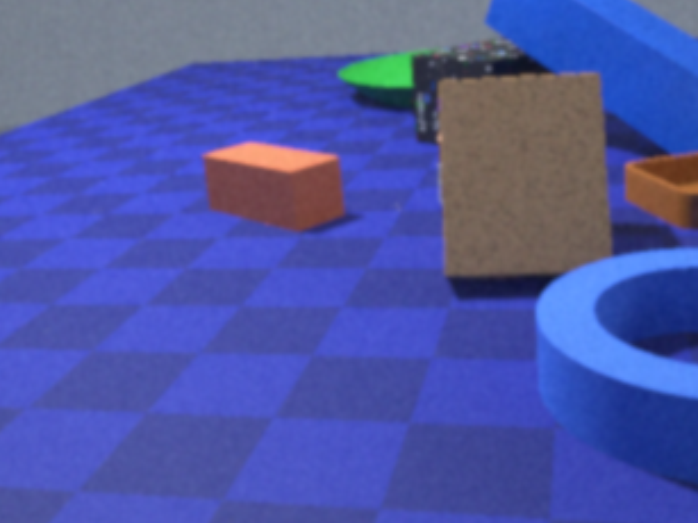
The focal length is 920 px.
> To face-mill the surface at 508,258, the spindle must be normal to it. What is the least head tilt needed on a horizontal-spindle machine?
approximately 26°
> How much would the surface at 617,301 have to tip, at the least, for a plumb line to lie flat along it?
approximately 0°
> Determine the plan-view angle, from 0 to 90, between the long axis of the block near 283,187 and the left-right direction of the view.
approximately 46°
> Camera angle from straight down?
approximately 70°
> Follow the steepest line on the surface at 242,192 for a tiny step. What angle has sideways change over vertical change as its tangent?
approximately 0°
